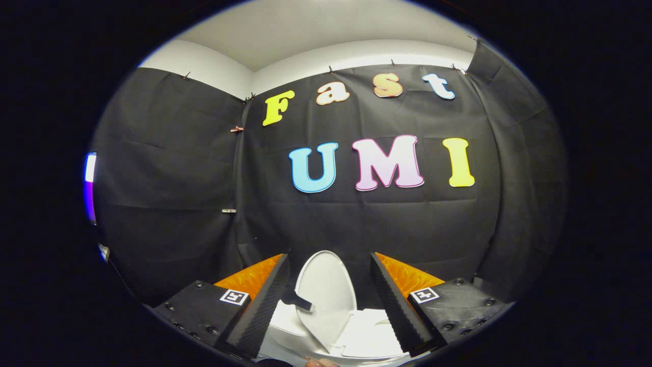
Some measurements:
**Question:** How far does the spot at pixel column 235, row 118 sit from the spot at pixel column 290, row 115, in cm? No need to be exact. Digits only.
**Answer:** 61

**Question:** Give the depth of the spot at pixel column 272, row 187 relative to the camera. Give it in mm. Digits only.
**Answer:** 1038

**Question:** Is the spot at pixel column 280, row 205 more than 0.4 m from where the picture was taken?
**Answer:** yes

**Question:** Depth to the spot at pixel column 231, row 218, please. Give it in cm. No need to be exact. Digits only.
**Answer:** 111

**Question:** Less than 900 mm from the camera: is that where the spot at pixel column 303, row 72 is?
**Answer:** no

